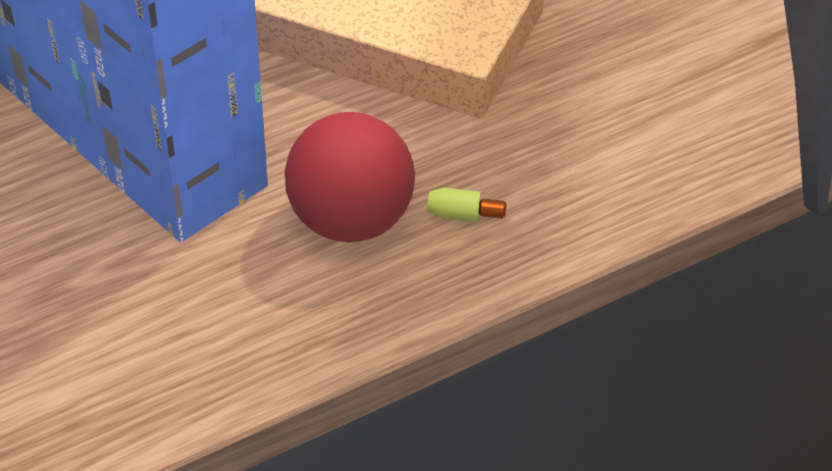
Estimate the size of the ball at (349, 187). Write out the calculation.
Real span ≈ 6.4 cm
Endpoints: (349, 112), (349, 241)
Span in the image = 241 - 112 = 129 px
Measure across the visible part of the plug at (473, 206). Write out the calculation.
Real span ≈ 4.0 cm
Endpoints: (427, 201), (505, 210)
Span in the image = √((505 - 427)² + (210 - 201)²) = 79 px
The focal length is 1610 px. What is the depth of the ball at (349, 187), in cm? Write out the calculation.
Distance from the camera = focal length · real span / span in the image = 1610 · 6.4 / 129 = 79.9 cm
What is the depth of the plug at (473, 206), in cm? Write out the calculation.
Distance from the camera = focal length · real span / span in the image = 1610 · 4.0 / 79 = 81.5 cm
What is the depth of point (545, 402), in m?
1.90
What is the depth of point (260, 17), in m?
0.90
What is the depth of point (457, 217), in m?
0.83
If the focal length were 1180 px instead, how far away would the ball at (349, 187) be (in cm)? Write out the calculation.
Distance from the camera = focal length · real span / span in the image = 1180 · 6.4 / 129 = 58.5 cm
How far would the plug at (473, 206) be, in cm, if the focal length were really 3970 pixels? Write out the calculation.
Distance from the camera = focal length · real span / span in the image = 3970 · 4.0 / 79 = 201.0 cm
